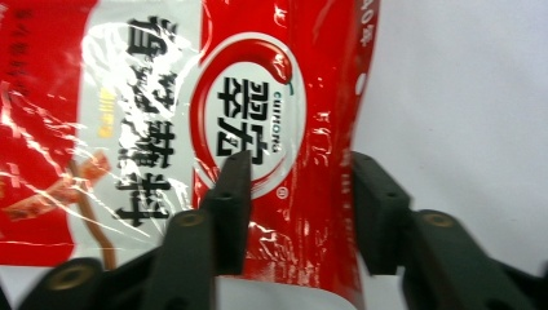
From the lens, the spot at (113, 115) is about 6 inches away.
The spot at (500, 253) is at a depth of 5 inches.
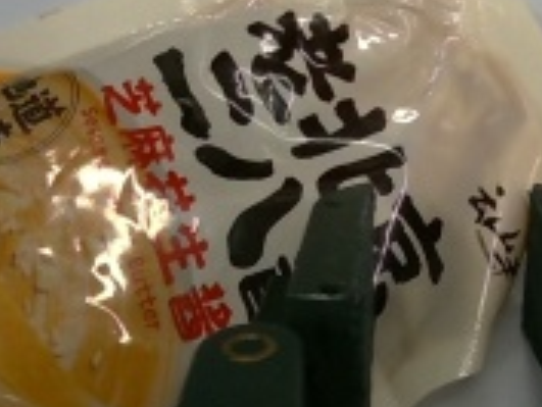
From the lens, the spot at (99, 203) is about 4 inches away.
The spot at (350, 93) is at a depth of 5 inches.
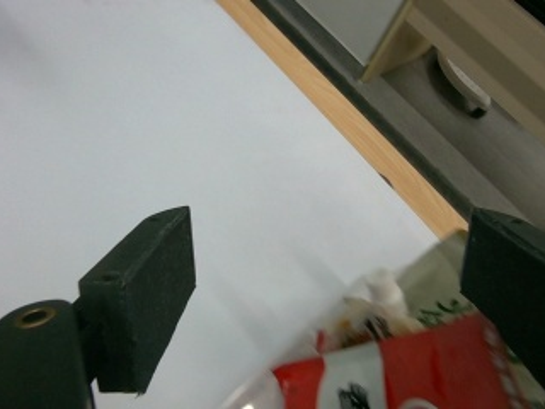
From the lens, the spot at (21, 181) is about 14 inches away.
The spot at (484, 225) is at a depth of 3 inches.
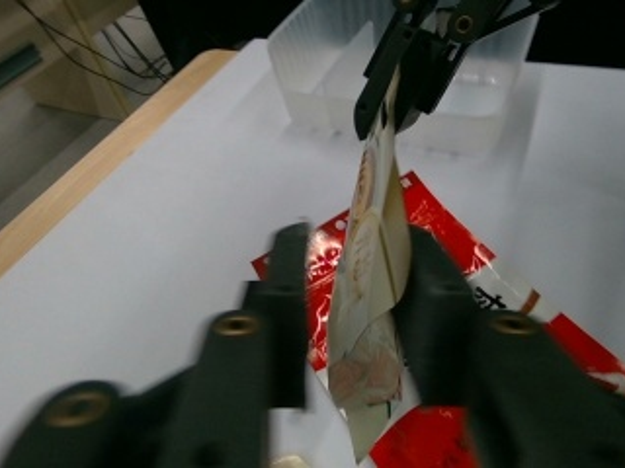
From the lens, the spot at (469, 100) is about 22 inches away.
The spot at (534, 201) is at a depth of 18 inches.
